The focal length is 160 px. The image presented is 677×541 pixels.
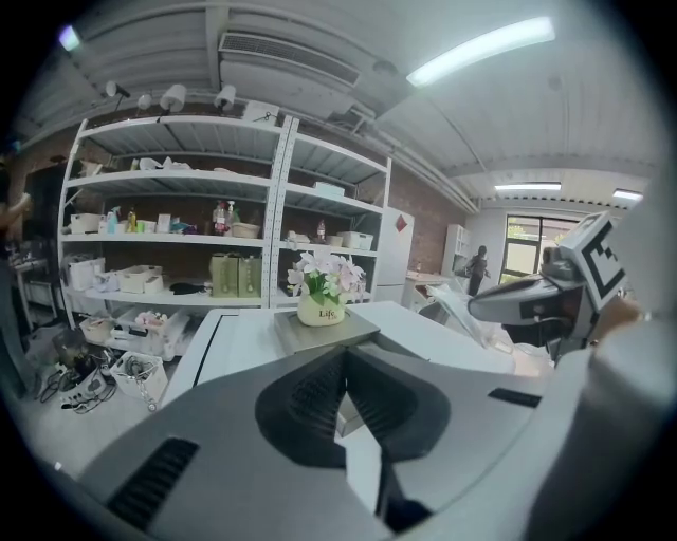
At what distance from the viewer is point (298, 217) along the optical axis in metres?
1.711

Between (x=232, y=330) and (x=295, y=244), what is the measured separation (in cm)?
81.9

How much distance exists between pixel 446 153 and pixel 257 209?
3.099 m

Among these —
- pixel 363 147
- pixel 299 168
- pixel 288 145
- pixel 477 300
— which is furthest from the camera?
pixel 363 147

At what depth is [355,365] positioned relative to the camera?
9.5 cm

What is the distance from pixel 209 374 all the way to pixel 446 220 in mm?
4294

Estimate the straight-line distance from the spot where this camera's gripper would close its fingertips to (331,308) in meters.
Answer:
0.283

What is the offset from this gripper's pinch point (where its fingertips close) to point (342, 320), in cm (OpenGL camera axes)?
(-0.4, -8.3, -31.2)

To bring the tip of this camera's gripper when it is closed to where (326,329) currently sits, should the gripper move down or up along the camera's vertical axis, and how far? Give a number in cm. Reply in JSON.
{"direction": "down", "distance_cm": 9.0}

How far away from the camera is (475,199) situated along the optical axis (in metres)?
3.411

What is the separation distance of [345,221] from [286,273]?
3.182 ft

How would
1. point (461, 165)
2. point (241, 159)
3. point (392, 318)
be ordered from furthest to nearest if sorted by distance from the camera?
point (461, 165)
point (241, 159)
point (392, 318)

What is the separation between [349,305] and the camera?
2.279 feet

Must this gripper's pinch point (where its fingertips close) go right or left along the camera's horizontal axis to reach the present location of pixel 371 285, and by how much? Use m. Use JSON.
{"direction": "right", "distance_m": 0.300}

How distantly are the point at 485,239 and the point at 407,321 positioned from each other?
472.0 cm

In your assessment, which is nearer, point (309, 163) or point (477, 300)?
point (477, 300)

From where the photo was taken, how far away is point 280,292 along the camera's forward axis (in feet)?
4.099

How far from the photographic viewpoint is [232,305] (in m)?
1.052

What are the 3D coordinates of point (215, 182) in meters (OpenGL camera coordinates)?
(-0.891, 0.630, -0.878)

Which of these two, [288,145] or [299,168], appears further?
[299,168]

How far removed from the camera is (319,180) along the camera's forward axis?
1.725m

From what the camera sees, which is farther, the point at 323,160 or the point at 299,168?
the point at 299,168

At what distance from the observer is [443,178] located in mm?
2272

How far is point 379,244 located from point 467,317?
4.527ft

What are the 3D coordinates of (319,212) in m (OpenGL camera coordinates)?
(-0.244, 0.682, -1.811)

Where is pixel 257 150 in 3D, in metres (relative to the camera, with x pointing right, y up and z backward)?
(-0.769, 1.114, -1.175)

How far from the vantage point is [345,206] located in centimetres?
140.8
